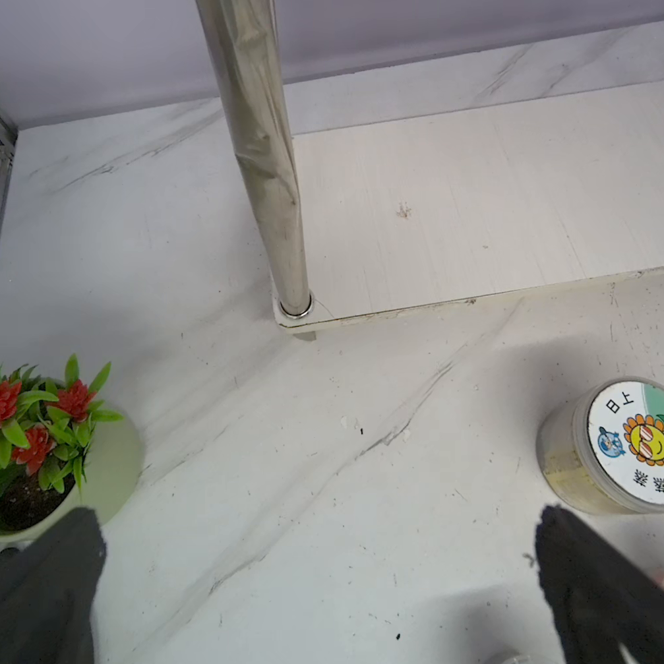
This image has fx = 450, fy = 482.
**Question:** You're trying to reach the sunflower-lidded jar at (622, 445). Move left or right?
**Answer:** right

**Question:** From the fingertips, how far forward (along the gripper axis) is the sunflower-lidded jar at (622, 445)? Give it in metres. Digits only.
**Answer:** 0.158

**Question:** Which way, and how far, should the hand shift sideways to be centered on the potted plant at (59, 440)? Give it in metres. Digits only. Positive means right.
**Answer:** -0.168

**Question:** How much does the wrist need to advance for the fingertips to be even with the potted plant at (59, 440)? Give it in metres. Digits only.
**Answer:** 0.149

